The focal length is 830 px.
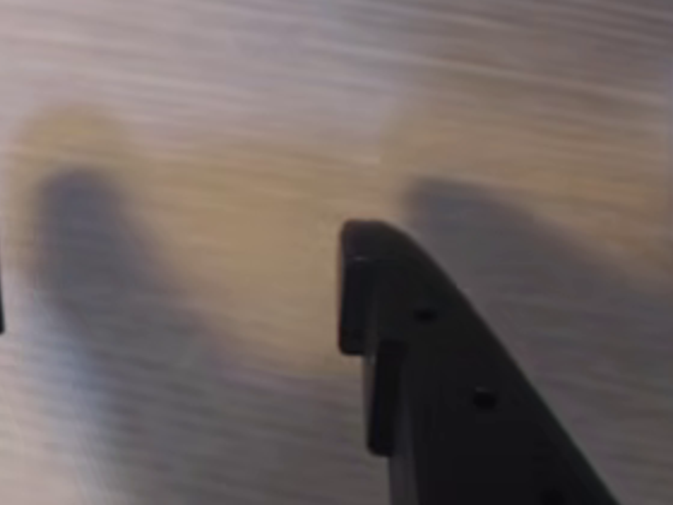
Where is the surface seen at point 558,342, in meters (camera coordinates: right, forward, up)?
(0.038, 0.153, -0.015)

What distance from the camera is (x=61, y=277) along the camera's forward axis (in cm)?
13.7

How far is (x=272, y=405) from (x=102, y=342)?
3.2cm

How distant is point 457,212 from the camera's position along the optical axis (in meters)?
0.144

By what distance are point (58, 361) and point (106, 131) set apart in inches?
1.62

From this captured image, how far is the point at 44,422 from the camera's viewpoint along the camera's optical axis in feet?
0.470

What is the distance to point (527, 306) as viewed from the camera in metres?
0.150

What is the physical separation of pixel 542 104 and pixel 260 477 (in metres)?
0.081

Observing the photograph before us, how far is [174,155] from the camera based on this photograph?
0.441 ft

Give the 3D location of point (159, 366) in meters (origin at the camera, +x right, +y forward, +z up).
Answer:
(-0.031, 0.144, -0.020)

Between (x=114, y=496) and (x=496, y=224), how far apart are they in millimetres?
82

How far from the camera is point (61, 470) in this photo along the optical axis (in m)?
0.146

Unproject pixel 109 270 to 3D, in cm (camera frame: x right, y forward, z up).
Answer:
(-3.8, 13.8, -0.3)

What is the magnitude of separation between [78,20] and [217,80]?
24 mm

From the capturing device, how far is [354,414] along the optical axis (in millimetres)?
152

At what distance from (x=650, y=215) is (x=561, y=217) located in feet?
0.048

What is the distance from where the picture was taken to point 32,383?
14.1 cm

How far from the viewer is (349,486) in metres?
0.156
